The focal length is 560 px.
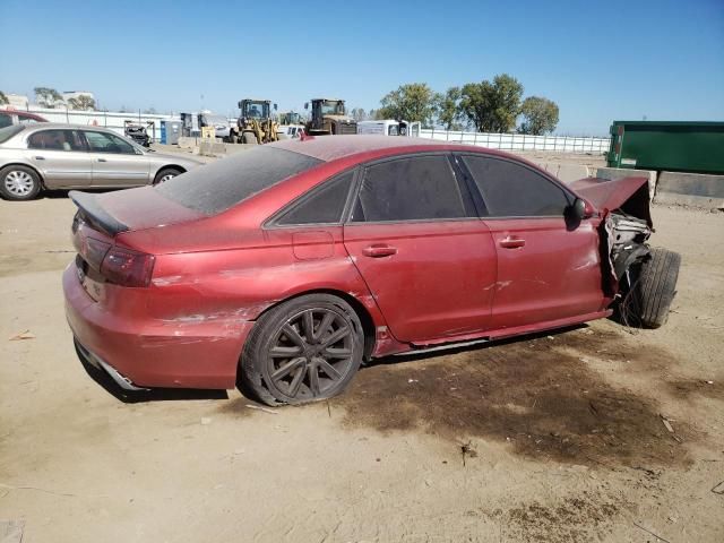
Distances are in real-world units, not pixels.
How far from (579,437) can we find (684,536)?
0.81 m

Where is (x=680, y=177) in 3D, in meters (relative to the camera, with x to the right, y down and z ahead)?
(6.93, -2.06, 12.11)

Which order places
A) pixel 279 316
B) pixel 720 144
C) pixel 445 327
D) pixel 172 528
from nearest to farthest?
pixel 172 528
pixel 279 316
pixel 445 327
pixel 720 144

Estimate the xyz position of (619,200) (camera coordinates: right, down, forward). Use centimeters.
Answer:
(211, -58, 457)

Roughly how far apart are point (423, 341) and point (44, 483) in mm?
2220

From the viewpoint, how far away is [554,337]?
4703mm

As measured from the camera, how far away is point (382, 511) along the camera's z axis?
248cm

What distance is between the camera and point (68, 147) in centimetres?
1028

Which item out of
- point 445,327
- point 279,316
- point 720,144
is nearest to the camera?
point 279,316

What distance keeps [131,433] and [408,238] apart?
1.91 metres

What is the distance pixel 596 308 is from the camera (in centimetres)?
441

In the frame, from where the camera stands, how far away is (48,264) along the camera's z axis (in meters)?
6.07

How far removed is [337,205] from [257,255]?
0.61 m

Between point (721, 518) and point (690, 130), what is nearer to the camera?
point (721, 518)

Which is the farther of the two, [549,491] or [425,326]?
[425,326]

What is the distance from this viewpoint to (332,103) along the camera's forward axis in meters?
31.8

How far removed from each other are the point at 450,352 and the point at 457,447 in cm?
131

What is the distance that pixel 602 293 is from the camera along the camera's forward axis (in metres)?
4.36

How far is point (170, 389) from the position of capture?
3449mm

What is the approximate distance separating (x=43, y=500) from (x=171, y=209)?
1619mm

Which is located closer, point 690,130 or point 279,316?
point 279,316

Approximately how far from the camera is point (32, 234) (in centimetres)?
747

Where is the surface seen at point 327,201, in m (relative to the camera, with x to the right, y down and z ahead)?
(-0.20, -0.41, 3.28)
